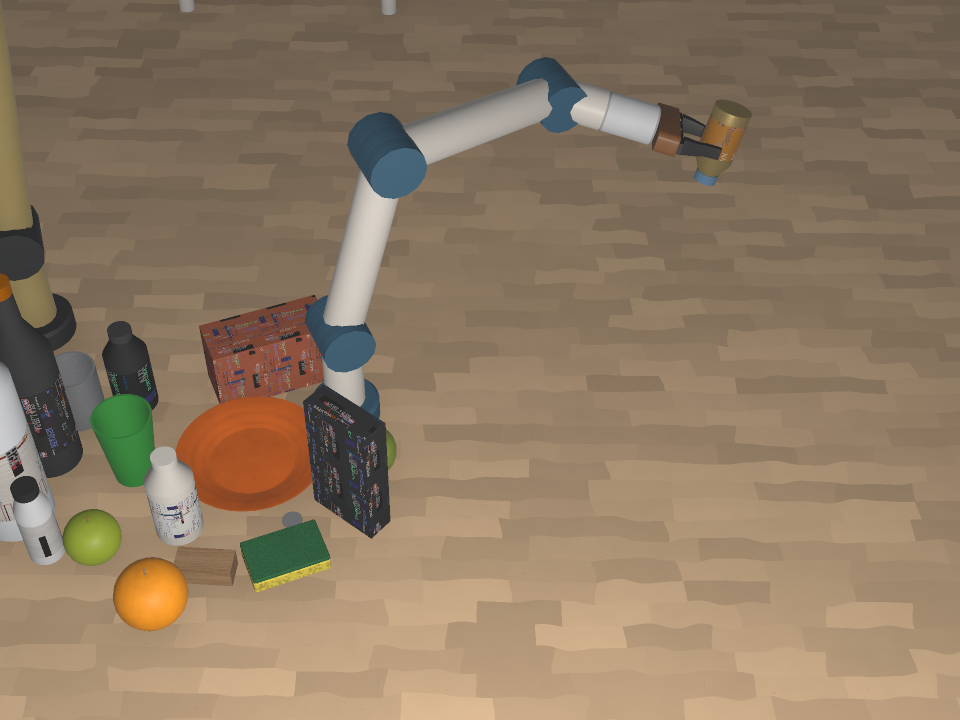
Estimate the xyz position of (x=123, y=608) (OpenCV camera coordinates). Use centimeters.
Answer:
(-39.9, 27.8, 145.1)

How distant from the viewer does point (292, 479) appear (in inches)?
64.76

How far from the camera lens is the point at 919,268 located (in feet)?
6.445

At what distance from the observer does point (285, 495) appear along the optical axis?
161.6 cm

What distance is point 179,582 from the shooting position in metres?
1.471

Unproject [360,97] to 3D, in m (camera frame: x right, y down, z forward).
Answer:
(-0.208, -0.456, 2.254)

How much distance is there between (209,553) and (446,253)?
0.640 meters

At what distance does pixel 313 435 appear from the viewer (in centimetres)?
153.4

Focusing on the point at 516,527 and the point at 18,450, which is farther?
the point at 516,527

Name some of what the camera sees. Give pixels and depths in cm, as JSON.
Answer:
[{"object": "sponge", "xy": [285, 555], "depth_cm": 154.3}, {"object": "cup", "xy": [129, 448], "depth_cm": 157.9}]

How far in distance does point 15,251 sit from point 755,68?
52.70 inches

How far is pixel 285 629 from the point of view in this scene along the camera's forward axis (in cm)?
150.0

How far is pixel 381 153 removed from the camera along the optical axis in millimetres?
1421

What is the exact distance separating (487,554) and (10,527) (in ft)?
1.888

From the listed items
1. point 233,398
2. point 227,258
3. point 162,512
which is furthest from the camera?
point 227,258

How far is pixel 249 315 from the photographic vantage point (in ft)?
5.666

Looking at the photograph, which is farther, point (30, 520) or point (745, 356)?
point (745, 356)

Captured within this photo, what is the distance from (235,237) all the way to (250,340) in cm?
34.2
